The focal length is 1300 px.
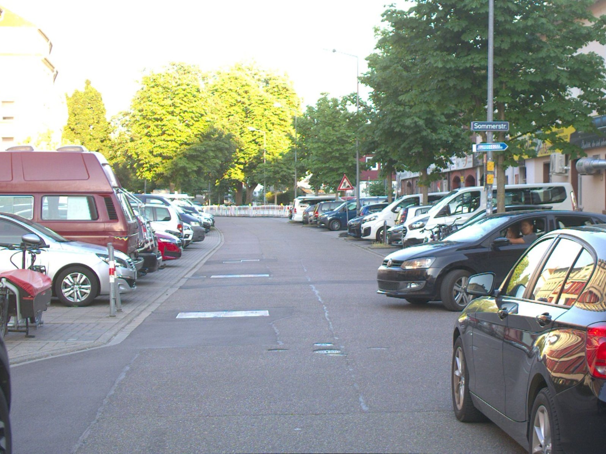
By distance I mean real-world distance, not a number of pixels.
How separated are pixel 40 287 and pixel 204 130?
63589mm

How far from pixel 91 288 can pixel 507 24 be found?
15151 millimetres

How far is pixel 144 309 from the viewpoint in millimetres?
19122

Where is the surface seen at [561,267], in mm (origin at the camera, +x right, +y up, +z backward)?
(1443, -226, -7233)

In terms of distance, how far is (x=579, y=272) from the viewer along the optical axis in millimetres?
5869

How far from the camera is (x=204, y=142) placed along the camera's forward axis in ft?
253

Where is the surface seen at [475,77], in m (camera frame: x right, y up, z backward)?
(4.06, 3.50, -30.54)

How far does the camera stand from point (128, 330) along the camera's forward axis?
1602 cm

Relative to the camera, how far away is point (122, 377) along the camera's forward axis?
11.7 meters

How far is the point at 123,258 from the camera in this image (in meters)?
18.4

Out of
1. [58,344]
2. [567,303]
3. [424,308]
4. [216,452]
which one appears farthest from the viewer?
[424,308]

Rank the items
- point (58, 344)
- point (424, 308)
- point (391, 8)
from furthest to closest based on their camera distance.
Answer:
point (391, 8), point (424, 308), point (58, 344)

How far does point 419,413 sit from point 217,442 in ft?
6.03

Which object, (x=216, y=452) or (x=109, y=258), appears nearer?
(x=216, y=452)

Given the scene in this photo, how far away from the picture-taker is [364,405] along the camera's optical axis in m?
9.84

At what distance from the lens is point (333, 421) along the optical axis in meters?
9.23

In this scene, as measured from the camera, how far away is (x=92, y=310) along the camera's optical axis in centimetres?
1888

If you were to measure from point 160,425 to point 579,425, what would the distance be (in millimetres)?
3940

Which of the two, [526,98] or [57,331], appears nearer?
[57,331]

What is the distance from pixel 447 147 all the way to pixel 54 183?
25697 millimetres

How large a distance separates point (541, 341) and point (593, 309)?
1.07ft

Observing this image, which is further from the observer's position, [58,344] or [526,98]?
[526,98]

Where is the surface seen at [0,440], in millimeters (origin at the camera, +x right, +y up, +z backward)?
(-1516, -1065, -6539)
